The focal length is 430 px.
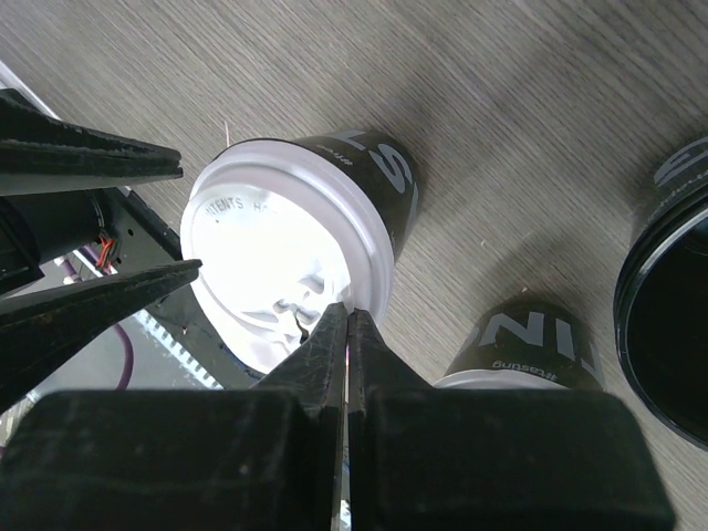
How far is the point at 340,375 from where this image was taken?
3.40 inches

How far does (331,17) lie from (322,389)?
20.0 centimetres

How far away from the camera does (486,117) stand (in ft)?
0.67

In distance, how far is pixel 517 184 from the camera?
21.3cm

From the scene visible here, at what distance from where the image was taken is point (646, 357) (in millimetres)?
126

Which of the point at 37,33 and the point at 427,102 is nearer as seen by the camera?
the point at 427,102

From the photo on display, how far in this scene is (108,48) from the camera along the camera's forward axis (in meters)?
0.28

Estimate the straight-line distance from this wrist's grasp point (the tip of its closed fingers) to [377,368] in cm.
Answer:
6.0

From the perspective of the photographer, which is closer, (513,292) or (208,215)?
(208,215)

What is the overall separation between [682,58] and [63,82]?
14.79 inches

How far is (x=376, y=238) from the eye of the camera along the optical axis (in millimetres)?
141

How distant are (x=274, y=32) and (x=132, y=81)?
120 mm

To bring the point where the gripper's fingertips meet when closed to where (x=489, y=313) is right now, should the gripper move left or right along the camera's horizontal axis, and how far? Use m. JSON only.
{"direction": "right", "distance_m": 0.074}

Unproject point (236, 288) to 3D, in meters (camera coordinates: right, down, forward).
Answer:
(-0.044, 0.009, 0.161)

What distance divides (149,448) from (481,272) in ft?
0.75

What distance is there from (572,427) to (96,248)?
0.42 meters

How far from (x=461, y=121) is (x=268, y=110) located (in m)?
0.11

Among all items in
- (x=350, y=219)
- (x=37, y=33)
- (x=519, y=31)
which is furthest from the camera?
(x=37, y=33)

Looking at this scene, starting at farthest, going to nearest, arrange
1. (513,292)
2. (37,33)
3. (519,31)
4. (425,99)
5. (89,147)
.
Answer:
1. (37,33)
2. (513,292)
3. (425,99)
4. (519,31)
5. (89,147)

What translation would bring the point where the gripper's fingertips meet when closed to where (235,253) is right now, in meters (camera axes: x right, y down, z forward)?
(-0.040, -0.022, 0.003)

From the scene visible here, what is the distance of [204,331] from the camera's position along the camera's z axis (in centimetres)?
37.3

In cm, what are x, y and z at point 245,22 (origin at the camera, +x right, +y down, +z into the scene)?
(-6.0, -13.2, 23.4)

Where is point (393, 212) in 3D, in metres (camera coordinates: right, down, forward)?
(0.014, -0.020, 0.166)

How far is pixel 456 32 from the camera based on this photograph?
0.19 m

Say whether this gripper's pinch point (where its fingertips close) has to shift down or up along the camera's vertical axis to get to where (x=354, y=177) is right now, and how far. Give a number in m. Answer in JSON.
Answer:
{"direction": "up", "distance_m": 0.047}

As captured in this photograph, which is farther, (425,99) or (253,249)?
(425,99)

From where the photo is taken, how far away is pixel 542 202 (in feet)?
0.69
